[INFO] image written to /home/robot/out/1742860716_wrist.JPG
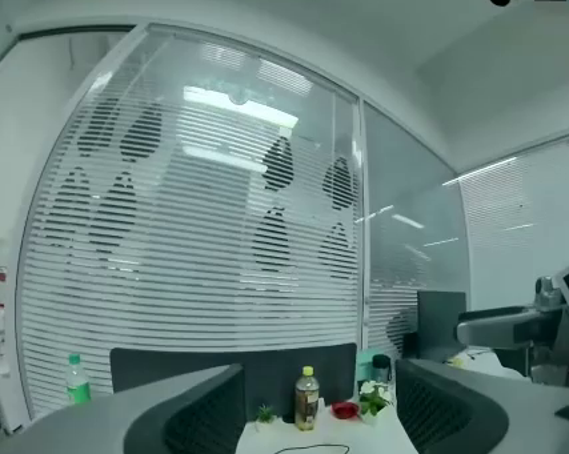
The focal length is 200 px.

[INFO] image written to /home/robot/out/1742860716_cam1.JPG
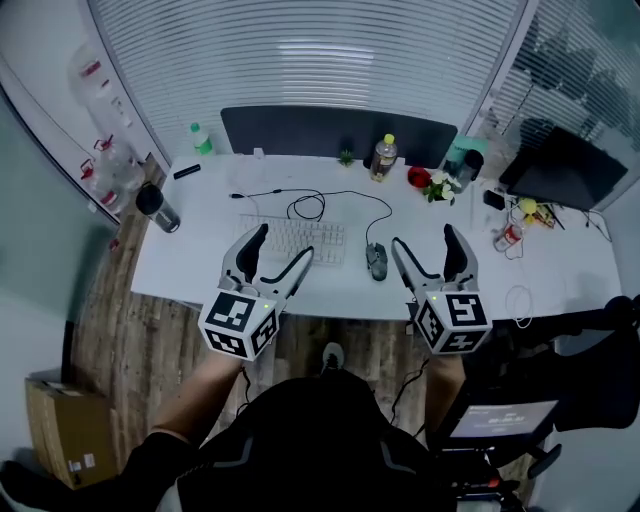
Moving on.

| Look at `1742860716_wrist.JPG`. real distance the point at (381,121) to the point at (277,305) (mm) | 1241 |
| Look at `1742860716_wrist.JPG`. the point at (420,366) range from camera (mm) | 56 |
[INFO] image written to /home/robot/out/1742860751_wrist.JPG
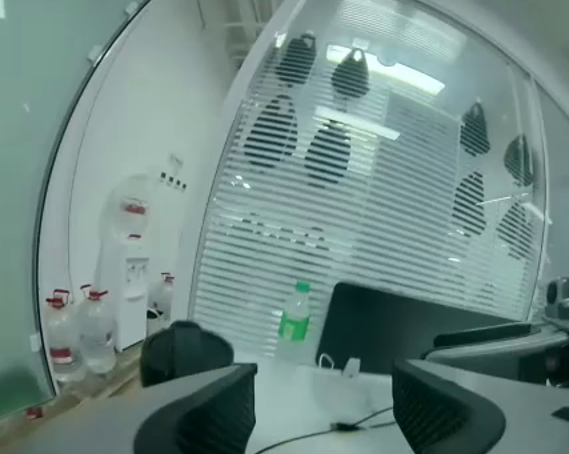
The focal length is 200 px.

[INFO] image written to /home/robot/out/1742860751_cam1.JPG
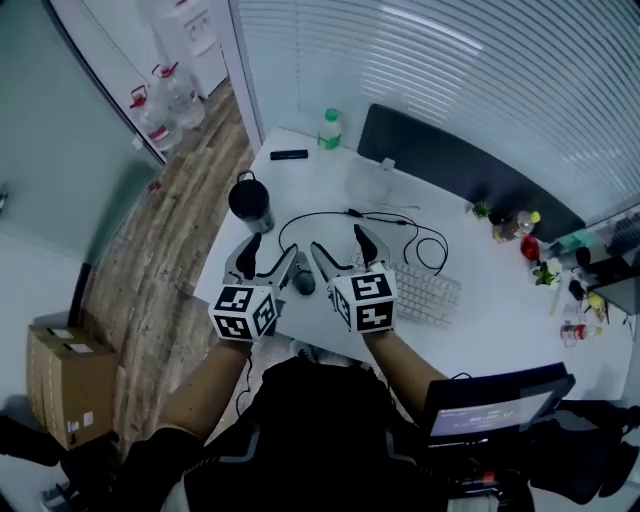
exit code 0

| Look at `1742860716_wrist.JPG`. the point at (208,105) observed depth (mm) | 779 |
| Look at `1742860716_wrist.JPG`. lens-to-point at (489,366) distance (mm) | 592 |
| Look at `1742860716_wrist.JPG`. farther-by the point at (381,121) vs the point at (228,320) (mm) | 564 |
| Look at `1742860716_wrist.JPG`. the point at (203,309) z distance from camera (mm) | 569 |
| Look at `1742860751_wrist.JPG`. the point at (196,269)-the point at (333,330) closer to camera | point at (333,330) |
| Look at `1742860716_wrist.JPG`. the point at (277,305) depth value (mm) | 654 |
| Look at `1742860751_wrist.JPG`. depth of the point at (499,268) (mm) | 474 |
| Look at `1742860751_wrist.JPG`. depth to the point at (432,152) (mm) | 560 |
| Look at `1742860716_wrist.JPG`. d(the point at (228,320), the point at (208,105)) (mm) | 814 |
